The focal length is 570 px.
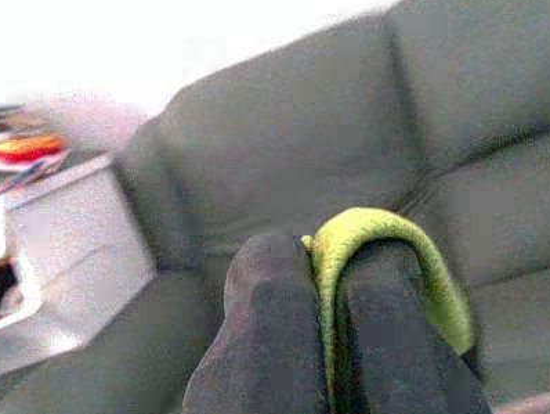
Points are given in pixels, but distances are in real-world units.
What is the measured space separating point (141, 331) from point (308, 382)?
955 millimetres

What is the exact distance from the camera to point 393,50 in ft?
3.493

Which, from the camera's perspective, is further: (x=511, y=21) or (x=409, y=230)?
(x=511, y=21)

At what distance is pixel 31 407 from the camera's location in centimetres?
81.4

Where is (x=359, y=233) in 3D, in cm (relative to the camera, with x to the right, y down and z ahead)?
(1.3, 0.4, 8.5)

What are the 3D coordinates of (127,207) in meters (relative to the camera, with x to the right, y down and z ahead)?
(-0.299, 0.000, 1.139)

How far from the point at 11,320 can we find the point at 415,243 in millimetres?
910

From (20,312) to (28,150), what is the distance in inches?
21.79

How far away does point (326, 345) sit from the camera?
0.075 metres

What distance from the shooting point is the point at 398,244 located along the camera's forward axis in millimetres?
87

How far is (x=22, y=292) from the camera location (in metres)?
0.939

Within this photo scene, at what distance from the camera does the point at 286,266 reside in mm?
79

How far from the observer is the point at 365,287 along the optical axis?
2.89 inches

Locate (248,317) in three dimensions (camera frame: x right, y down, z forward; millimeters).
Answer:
(-3, 14, 68)

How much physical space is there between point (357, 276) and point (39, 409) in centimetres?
86.5

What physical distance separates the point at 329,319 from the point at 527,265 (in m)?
0.956

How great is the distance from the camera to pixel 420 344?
0.213 feet

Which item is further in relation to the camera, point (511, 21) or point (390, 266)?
point (511, 21)

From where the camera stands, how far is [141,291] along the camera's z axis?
3.531ft

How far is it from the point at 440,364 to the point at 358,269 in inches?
0.78
